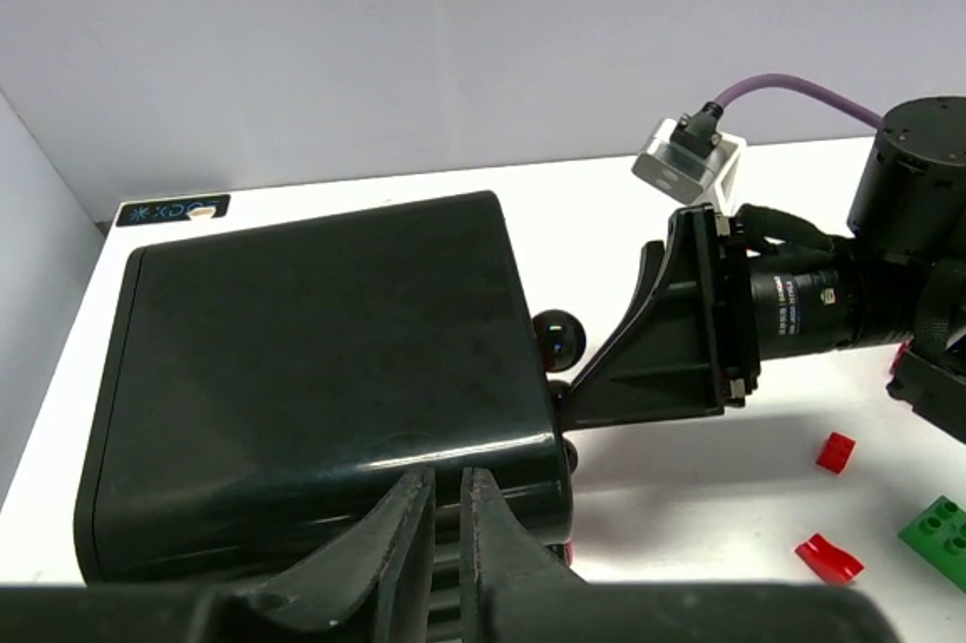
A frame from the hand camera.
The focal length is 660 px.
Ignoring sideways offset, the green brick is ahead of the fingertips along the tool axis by 10.7 cm.
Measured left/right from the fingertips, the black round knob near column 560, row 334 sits 4.6 cm right.
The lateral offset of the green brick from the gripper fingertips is 28.5 cm right.
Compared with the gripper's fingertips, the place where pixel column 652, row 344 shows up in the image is higher.
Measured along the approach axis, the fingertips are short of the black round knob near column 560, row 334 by 14.3 cm.
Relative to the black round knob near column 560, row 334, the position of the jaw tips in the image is lower.
